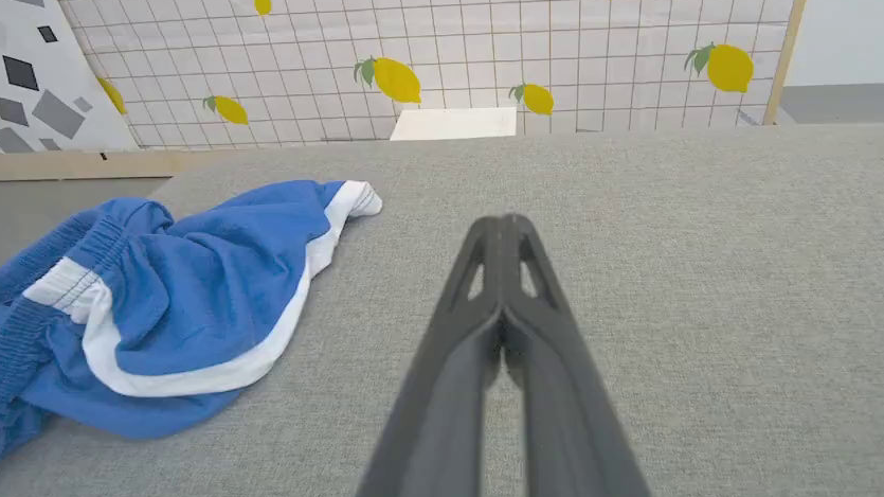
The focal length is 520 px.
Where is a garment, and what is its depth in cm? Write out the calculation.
Position in the image: (115, 334)
Endpoints: (99, 206), (153, 436)
Size in the image = √((153 − 99)² + (436 − 206)²) = 236 px
Real size ≈ 11.0 cm
Depth = focal length × real size / size in the image = 520 × 11.0 / 236 = 24.2 cm
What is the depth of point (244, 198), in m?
0.325
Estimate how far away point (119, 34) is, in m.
0.915
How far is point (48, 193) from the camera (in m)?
1.114
